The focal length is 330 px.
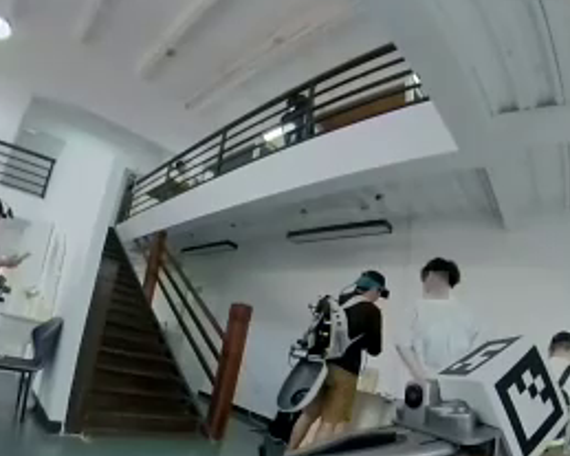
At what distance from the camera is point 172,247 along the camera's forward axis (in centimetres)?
514.4

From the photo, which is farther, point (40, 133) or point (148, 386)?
point (40, 133)

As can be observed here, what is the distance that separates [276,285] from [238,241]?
94.1cm

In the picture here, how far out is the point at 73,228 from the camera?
2363mm

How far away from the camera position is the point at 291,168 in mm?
3251

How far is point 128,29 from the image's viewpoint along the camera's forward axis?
525.0cm

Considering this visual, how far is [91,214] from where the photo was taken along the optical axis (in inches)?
84.58

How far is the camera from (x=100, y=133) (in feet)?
18.551

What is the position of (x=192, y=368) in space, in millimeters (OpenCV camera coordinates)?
(-992, 1565, 3414)

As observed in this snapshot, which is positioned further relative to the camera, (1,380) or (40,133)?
(40,133)

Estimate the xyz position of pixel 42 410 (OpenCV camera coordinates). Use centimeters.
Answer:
(-164.7, 121.4, 164.5)

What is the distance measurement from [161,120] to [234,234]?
10.955 feet

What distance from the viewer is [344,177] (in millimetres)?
2853

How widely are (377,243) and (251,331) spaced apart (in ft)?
5.776

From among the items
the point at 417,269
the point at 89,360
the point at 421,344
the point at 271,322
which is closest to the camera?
the point at 89,360

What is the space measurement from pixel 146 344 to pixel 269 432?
166.8 cm

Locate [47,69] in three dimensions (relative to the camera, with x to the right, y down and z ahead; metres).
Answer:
(-3.790, -3.075, 4.909)

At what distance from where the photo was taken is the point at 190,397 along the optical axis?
2856 mm

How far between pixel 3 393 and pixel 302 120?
398.1 centimetres

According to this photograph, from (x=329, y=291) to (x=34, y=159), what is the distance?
16.614 ft

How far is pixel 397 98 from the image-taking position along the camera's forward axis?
3.143m

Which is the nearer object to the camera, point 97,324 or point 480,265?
point 97,324

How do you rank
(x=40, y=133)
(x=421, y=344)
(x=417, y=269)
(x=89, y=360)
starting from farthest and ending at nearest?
(x=40, y=133), (x=417, y=269), (x=421, y=344), (x=89, y=360)
